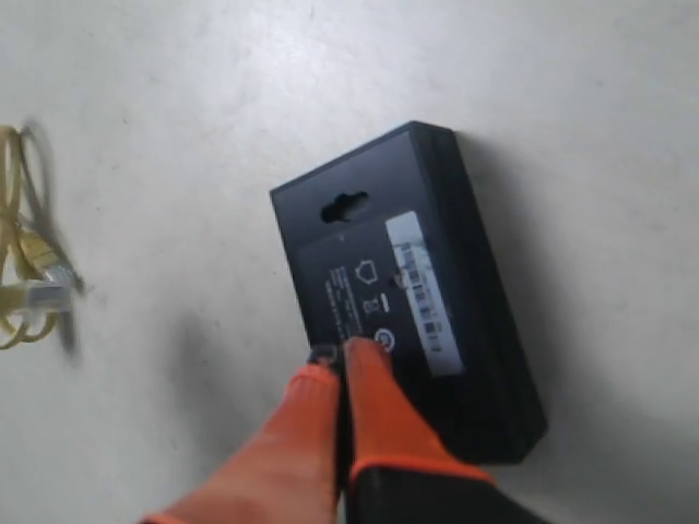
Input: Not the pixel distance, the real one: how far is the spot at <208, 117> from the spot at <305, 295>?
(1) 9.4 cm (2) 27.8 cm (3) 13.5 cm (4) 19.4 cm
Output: 1
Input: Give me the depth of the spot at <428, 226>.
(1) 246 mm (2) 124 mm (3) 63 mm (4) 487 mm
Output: 2
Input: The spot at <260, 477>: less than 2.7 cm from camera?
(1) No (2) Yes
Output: 1
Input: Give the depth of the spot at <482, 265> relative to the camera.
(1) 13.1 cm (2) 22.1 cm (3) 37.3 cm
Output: 1
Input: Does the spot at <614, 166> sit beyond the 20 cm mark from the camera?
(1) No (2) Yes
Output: 1
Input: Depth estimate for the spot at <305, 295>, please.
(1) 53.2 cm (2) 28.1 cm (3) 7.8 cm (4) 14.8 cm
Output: 4
